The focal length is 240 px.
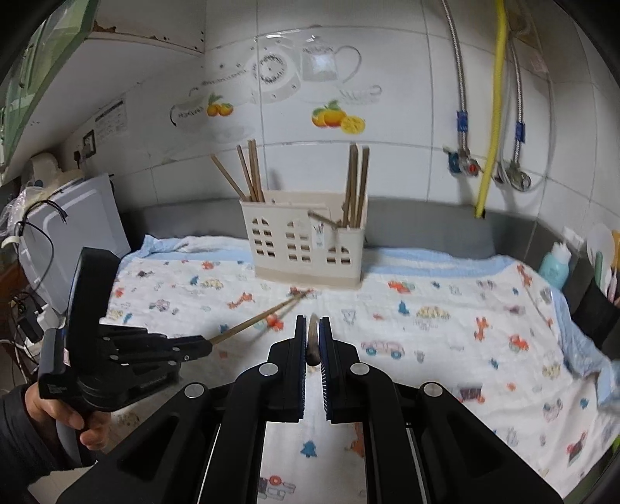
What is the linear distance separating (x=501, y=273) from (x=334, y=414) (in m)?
0.490

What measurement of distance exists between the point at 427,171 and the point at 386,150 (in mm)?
94

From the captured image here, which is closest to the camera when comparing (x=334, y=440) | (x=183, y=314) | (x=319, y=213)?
(x=334, y=440)

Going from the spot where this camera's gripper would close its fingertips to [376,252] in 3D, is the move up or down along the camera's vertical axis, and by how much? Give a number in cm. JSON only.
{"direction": "up", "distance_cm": 5.8}

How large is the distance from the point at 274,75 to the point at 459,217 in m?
0.462

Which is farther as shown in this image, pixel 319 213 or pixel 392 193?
pixel 392 193

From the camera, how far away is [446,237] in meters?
0.439

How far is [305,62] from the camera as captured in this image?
1.076 feet

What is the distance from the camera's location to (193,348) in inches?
8.04

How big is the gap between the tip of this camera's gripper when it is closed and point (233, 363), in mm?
193

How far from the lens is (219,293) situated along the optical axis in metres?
0.395

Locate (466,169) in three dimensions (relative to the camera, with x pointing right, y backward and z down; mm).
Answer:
(270, -322, -163)

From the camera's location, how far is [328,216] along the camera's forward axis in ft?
1.064

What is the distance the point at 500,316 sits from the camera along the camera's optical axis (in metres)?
0.291

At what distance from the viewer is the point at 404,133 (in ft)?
1.230

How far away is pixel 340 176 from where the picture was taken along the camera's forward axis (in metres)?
0.444

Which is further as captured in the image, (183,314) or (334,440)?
(183,314)

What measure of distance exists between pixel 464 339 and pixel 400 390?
0.914 ft

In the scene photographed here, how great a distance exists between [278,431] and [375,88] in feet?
1.743

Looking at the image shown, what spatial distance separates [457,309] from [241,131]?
1.699 feet

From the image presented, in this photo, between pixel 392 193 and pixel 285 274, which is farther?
pixel 392 193

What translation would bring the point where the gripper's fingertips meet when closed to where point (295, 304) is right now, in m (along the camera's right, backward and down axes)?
(-0.022, -0.234, 0.025)

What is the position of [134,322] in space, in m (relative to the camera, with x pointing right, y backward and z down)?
(-0.306, -0.327, 0.103)

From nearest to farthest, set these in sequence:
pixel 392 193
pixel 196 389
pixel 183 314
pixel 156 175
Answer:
pixel 196 389 < pixel 183 314 < pixel 392 193 < pixel 156 175

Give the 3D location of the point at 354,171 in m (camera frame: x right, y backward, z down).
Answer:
(0.050, -0.247, -0.102)

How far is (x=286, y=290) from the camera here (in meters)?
0.394

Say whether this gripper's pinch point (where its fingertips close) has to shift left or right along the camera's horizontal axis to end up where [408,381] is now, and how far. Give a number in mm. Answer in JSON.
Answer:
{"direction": "right", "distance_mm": 114}
